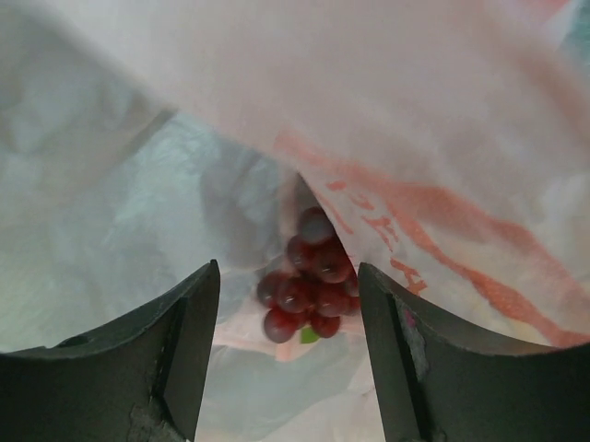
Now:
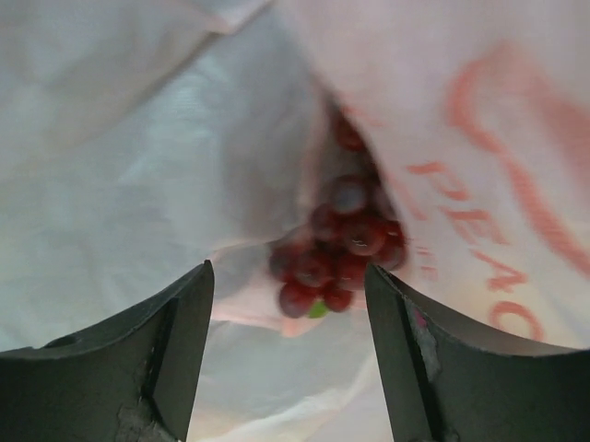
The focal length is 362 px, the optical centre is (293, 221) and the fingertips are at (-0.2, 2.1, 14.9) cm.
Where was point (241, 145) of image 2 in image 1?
[219, 185]
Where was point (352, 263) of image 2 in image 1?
[330, 289]
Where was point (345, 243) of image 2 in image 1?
[317, 271]
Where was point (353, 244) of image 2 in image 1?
[322, 272]
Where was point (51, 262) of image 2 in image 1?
[59, 292]
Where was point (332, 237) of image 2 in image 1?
[306, 265]
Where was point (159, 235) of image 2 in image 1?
[155, 266]
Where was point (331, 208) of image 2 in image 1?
[302, 239]
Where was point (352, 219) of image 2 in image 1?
[321, 249]
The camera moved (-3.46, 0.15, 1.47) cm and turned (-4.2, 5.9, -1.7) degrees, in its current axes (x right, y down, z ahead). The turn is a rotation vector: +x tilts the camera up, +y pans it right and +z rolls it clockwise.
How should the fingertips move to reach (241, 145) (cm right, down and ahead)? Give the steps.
Match in image 1: (219, 185)
Lens distortion: small
Without the rotation = (219, 185) rotated by (4.2, -5.9, 1.7) degrees = (180, 154)
Shift in x = 180 - 241 = -61 px
Pixels from centre = 180 - 293 = -113 px
Depth = (focal length * move right - pixels from centre * move ahead) / shift = (362 * (-3.46) - (-113) * 1.47) / (-61) = (-1252.52 - (-166.11)) / (-61) = -1086.41 / (-61) = 17.8 cm
Right of the camera = (x - centre x) * depth / focal length = (241 - 293) * 17.8 / 362 = -2.6 cm
Down from the camera = (y - centre y) * depth / focal length = (145 - 221) * 17.8 / 362 = -3.7 cm
From the fingertips = (right, down, depth) - fingertips = (-2.6, -3.7, 17.8) - (-0.2, 2.1, 14.9) = (-2.4, -5.8, 2.9) cm
Between the fingers? no
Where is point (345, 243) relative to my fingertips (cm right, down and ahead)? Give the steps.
Match in image 1: (317, 271)
Lens distortion: small
Without the rotation = (317, 271) rotated by (4.2, -5.9, 1.7) degrees = (279, 244)
Shift in x = 279 - 345 = -66 px
Pixels from centre = 279 - 293 = -14 px
Depth = (focal length * move right - pixels from centre * move ahead) / shift = (362 * (-3.46) - (-14) * 1.47) / (-66) = (-1252.52 - (-20.58)) / (-66) = -1231.94 / (-66) = 18.7 cm
Right of the camera = (x - centre x) * depth / focal length = (345 - 293) * 18.7 / 362 = 2.7 cm
Down from the camera = (y - centre y) * depth / focal length = (243 - 221) * 18.7 / 362 = 1.1 cm
From the fingertips = (right, down, depth) - fingertips = (2.7, 1.1, 18.7) - (-0.2, 2.1, 14.9) = (2.9, -1.0, 3.8) cm
Between the fingers? no
